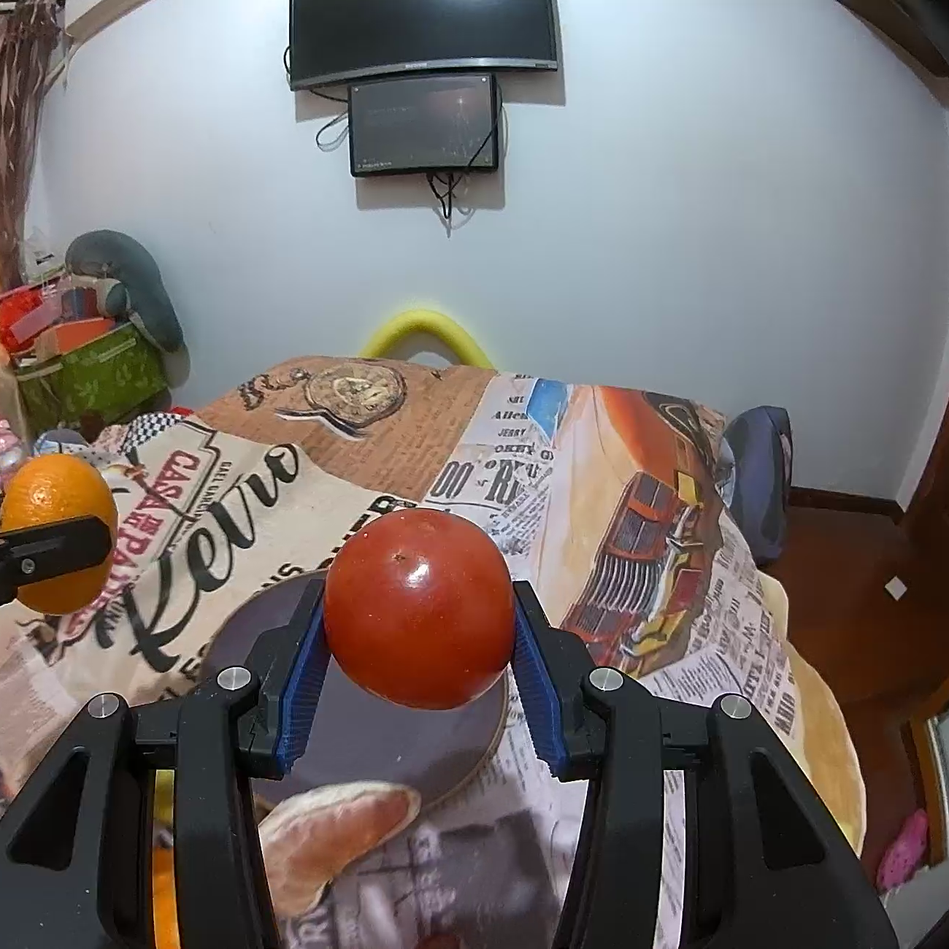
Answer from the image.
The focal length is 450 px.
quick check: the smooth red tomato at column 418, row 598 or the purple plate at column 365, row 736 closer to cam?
smooth red tomato
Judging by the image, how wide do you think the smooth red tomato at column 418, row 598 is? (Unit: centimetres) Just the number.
4.2
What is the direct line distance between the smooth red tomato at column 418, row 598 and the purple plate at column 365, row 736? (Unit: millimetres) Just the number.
200
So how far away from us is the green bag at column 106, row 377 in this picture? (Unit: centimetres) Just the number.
121.5
